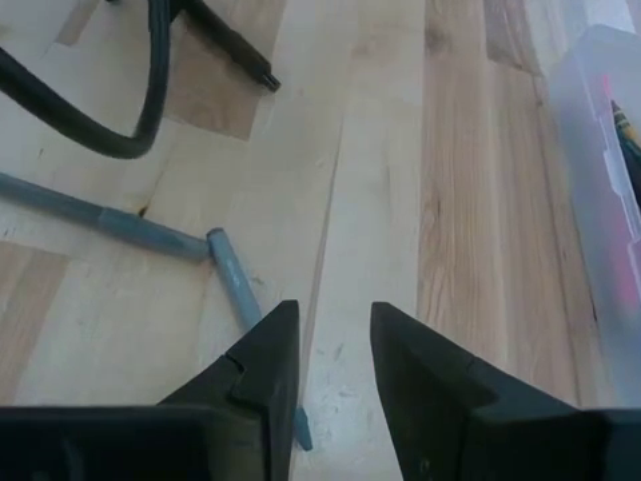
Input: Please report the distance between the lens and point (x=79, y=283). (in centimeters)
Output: It's roughly 15.2 centimeters from the lens.
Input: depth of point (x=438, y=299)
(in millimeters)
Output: Estimated at 193 millimeters.
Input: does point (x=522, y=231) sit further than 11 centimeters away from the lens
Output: Yes
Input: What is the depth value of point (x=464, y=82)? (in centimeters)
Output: Depth: 26.3 centimeters.
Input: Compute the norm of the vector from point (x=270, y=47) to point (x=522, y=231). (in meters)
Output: About 0.162 meters apart.
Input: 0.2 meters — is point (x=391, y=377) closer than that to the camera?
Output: Yes
